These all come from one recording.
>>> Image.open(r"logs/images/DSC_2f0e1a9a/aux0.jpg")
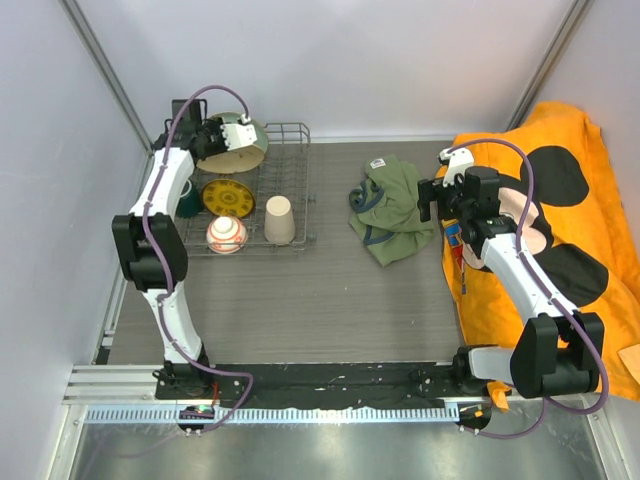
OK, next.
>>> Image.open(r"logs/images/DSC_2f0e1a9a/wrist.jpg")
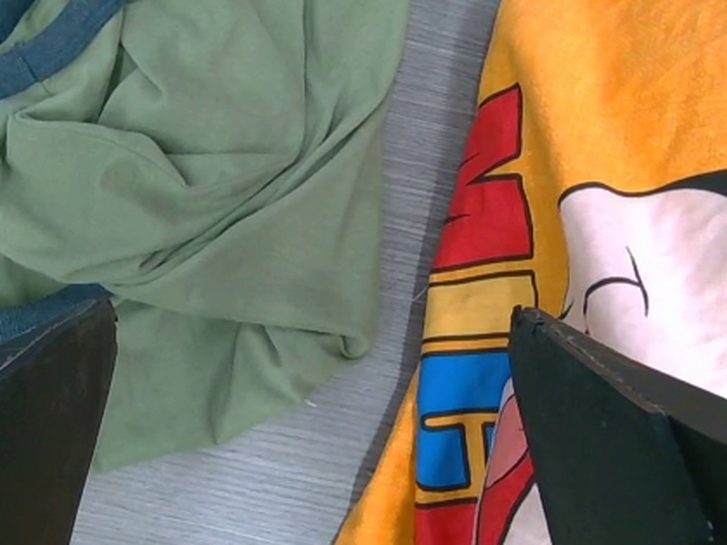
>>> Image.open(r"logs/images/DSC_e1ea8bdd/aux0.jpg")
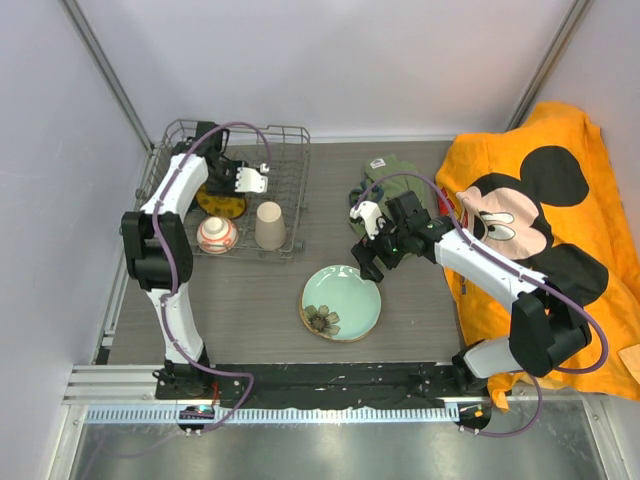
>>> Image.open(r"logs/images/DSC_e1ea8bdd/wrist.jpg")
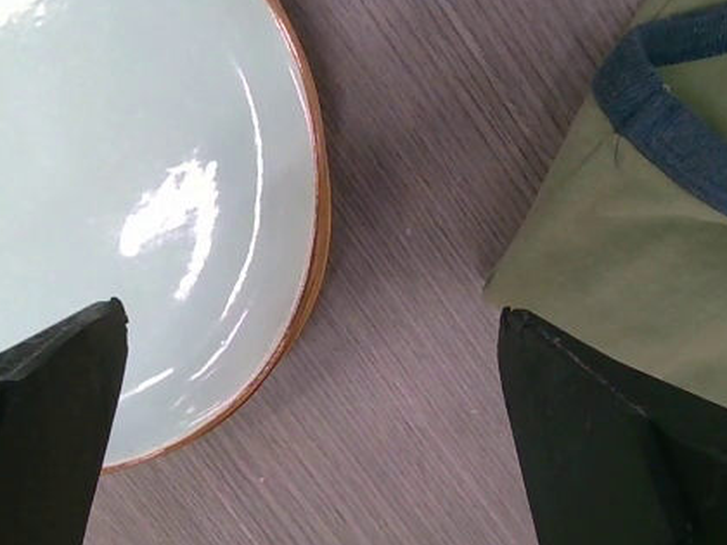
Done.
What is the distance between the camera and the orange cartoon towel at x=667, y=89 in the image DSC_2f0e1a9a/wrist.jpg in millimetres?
Around 235 mm.
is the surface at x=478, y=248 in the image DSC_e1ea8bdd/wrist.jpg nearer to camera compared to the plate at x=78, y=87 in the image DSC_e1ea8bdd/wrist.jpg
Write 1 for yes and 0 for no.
0
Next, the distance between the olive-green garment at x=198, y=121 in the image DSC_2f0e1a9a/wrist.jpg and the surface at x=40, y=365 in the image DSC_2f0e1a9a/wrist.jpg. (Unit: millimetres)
Around 177 mm.
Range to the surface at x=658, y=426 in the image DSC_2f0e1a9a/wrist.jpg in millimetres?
Around 87 mm.
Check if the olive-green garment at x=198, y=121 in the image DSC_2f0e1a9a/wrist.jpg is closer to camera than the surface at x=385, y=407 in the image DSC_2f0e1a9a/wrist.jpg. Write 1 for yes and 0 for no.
1
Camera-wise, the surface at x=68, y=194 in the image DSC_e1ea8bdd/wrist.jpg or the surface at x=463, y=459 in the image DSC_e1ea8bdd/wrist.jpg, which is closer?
The surface at x=68, y=194 in the image DSC_e1ea8bdd/wrist.jpg.
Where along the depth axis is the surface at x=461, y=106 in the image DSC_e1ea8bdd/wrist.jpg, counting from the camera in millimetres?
Around 218 mm.
